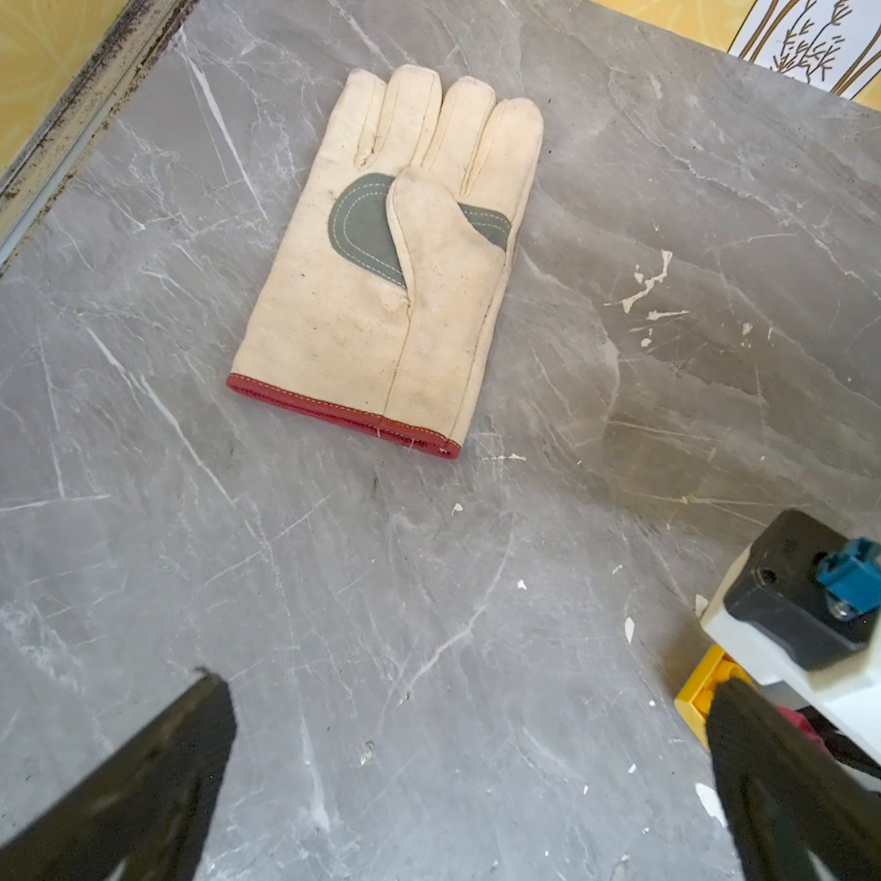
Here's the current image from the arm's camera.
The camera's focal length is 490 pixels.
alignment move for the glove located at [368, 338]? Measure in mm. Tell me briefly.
Roughly 53 mm to the left and 5 mm up.
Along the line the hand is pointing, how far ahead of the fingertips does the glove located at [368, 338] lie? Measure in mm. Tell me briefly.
Close to 204 mm.
